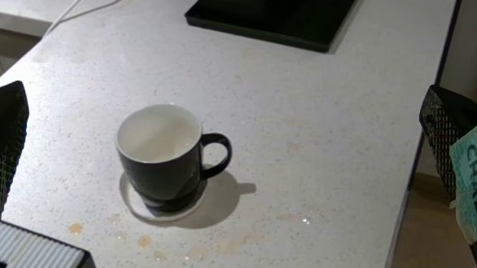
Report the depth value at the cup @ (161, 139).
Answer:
561 mm
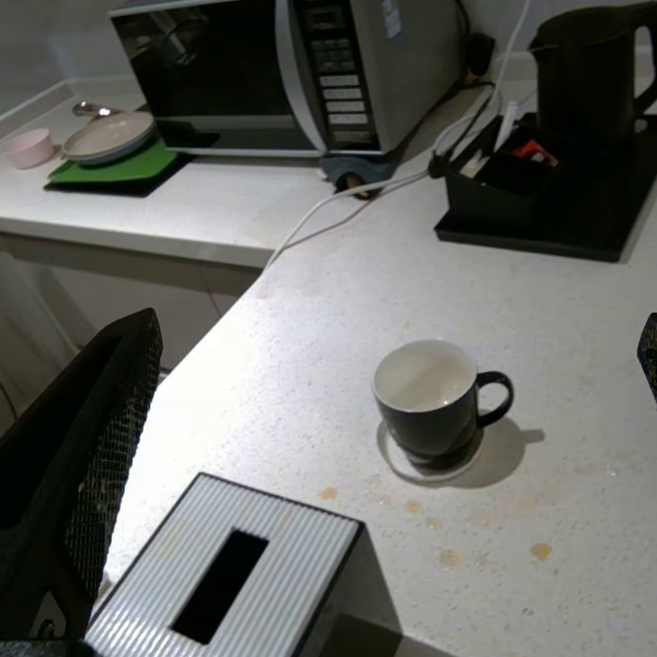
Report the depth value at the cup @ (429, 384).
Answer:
562 mm
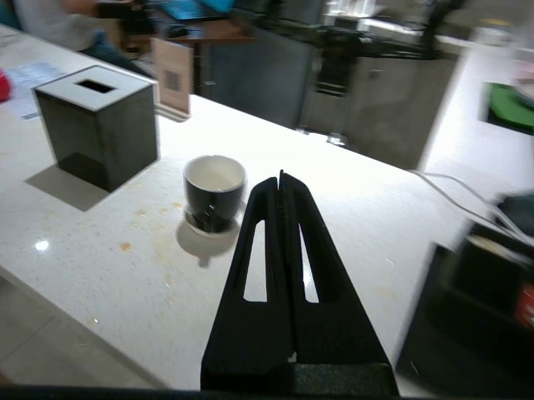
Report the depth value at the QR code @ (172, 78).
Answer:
797 mm
